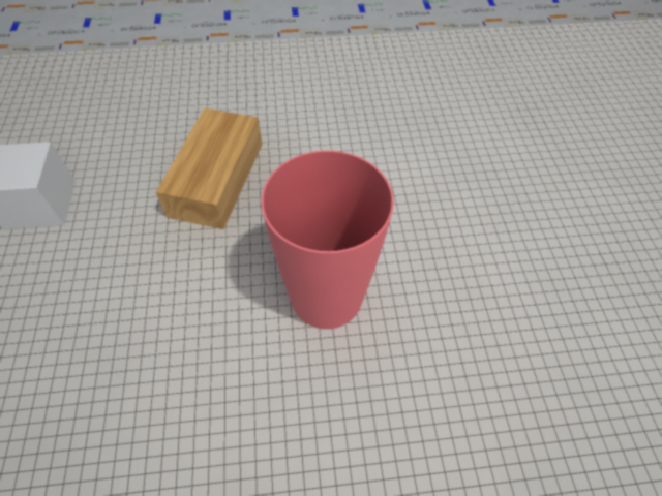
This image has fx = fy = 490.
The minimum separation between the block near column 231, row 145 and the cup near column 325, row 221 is 0.070 m.
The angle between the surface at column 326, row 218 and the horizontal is 85°.
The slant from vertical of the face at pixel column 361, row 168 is 3°.
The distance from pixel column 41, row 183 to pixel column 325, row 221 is 0.209 m.
